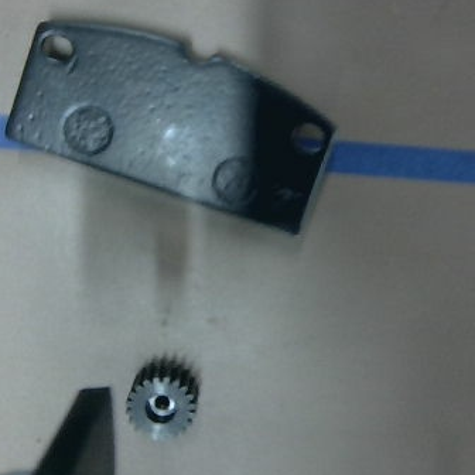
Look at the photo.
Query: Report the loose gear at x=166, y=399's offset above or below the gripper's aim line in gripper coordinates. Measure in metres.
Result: 0.023 down
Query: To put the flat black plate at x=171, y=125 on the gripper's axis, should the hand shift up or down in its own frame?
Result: up
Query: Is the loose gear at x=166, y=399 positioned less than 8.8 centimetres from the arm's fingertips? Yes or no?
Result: Yes
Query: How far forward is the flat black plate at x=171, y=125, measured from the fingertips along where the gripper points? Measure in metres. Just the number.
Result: 0.034
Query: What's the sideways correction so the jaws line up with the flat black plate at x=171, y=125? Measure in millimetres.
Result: 36 to the left
